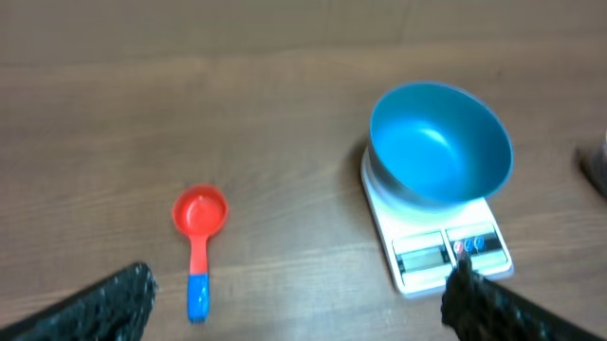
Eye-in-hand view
Operator: Determine which of the white scale seen at column 429, row 233 and the blue handle is closer to the gripper's fingertips and name it.
Robot: The blue handle
Operator: The location of the blue bowl seen at column 441, row 146: how do I move the blue handle seen at column 199, row 279 there, using the camera's left/right, up/down and forward/back? [centimetres]
Robot: Right: 30.9 centimetres, then up: 15.7 centimetres, then forward: 8.4 centimetres
